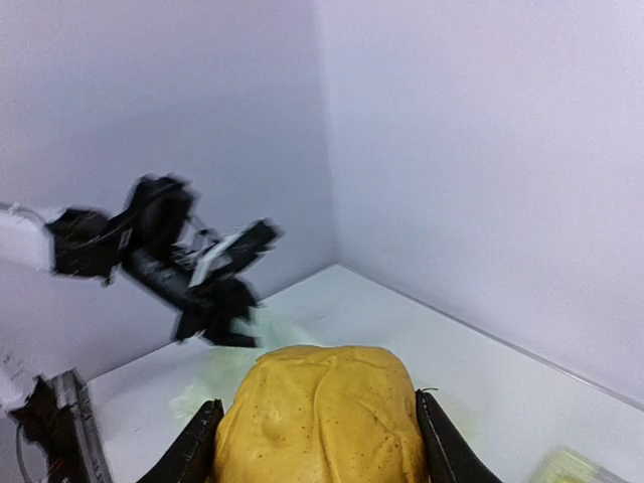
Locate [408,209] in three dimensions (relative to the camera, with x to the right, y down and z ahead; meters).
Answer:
(0.202, -0.070, 0.731)

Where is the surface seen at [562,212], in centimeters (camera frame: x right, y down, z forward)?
(39.7, -4.7, 45.5)

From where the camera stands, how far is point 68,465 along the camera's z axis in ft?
1.266

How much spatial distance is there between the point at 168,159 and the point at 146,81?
0.161m

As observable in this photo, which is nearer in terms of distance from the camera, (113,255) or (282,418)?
(282,418)

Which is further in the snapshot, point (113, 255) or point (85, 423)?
point (85, 423)

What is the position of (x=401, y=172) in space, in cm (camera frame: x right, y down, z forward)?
(18.4, -14.7, 70.5)

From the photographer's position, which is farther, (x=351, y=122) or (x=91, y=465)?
(x=351, y=122)

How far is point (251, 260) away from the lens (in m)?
0.328

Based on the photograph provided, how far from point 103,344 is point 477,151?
2.742 ft

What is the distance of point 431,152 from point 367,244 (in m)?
0.317

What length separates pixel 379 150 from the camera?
732 mm

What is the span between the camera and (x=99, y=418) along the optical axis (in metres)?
0.509

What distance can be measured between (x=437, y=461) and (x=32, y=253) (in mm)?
407

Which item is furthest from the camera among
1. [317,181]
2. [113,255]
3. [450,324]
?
[317,181]

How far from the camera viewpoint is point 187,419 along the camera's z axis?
1.704ft

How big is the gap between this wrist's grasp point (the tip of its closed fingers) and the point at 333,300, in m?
0.718

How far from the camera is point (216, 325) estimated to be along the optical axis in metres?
0.340

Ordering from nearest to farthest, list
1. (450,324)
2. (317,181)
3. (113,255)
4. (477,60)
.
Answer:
(113,255), (477,60), (450,324), (317,181)

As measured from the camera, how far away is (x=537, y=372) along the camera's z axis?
510 mm

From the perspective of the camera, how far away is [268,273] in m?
0.862

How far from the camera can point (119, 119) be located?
0.536m

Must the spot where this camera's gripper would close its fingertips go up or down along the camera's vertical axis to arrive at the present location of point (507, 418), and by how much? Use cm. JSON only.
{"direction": "down", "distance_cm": 22.8}

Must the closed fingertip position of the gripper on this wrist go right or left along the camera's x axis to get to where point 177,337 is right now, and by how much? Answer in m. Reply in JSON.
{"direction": "left", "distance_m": 0.143}

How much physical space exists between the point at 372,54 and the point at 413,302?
0.548 metres

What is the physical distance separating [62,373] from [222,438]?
0.760 m

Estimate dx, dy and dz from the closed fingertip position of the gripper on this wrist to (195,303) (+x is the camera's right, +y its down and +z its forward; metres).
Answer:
(-0.117, 0.008, 0.231)
